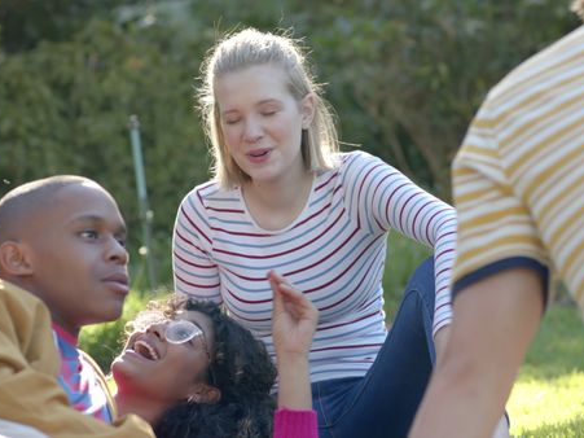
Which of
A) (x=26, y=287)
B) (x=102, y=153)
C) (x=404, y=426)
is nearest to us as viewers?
(x=26, y=287)

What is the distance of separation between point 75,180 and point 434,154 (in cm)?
708

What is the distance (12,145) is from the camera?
8749mm

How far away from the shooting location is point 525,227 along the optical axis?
199 cm

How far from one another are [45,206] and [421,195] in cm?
117

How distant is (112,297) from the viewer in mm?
3079

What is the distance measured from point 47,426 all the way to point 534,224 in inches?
41.7

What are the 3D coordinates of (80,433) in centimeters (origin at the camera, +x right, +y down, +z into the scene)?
(-39, 39, 261)

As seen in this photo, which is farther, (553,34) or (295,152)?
(553,34)

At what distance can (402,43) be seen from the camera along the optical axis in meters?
9.79

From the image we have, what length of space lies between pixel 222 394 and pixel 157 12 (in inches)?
259

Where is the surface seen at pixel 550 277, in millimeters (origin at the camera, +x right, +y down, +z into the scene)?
(374, 85, 2033)

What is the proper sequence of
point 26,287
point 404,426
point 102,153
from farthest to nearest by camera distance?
point 102,153 → point 404,426 → point 26,287

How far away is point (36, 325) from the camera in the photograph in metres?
2.81

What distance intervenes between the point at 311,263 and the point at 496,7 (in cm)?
623

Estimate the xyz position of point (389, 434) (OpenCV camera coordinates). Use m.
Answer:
(0.27, 0.61, 3.97)

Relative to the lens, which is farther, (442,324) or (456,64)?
(456,64)

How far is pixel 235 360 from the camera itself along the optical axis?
3684mm

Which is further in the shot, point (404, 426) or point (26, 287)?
point (404, 426)

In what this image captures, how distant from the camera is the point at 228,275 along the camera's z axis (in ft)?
13.5

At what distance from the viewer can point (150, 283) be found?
303 inches

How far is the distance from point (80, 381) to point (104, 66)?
648 cm

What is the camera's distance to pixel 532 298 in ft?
6.60
